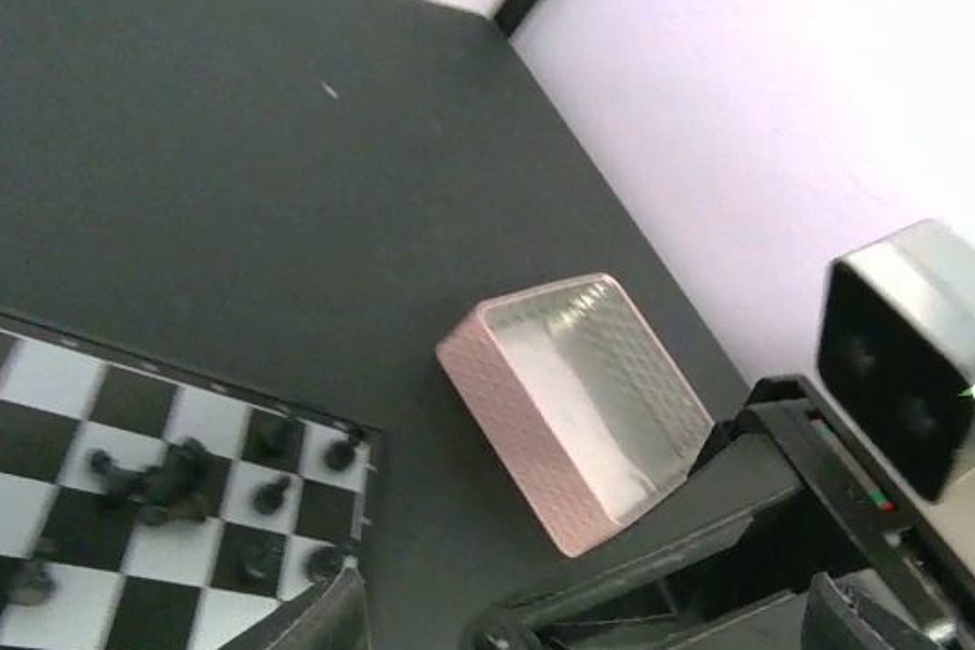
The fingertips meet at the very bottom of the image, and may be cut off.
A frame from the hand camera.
viewer distance to the board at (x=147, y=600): 0.283 m
end effector tip to the black pawn at (x=340, y=451) distance: 0.301 m
left/right shift for the board: Left: 0.178 m
